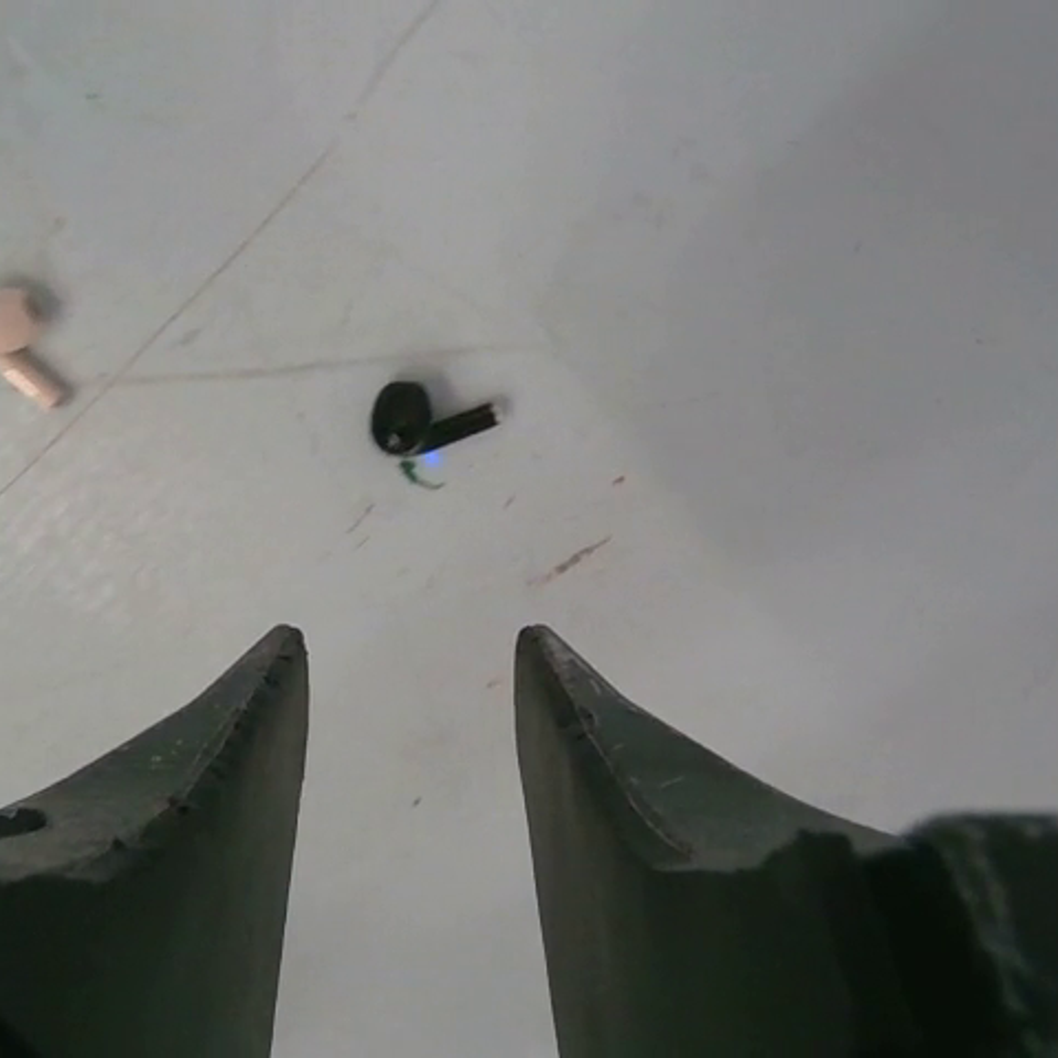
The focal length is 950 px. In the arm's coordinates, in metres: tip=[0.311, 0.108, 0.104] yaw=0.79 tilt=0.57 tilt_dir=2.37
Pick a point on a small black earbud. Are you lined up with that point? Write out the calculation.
Small black earbud: at (406, 428)
Going straight down, the gripper lands at: (413, 482)
Gap right in the image ≈ -0.001 m
Gap up in the image ≈ 0.016 m
Image right, in the arm's axes = (cos(yaw), sin(yaw)) = (cos(0.79), sin(0.79)) = (0.704, 0.710)
Image up, in the arm's axes = (-sin(yaw), cos(yaw)) = (-0.710, 0.704)
Move = gap right × image right + gap up × image up = -0.001 × (0.704, 0.710) + 0.016 × (-0.710, 0.704) = (-0.012, 0.011) m
New position = tip + move = (0.311, 0.108) + (-0.012, 0.011) = (0.299, 0.119) m
Length of the move = √((-0.012)² + 0.011²) = 0.016 m
Lined up (within 0.02 m)? 0.016 < 0.02, so yes
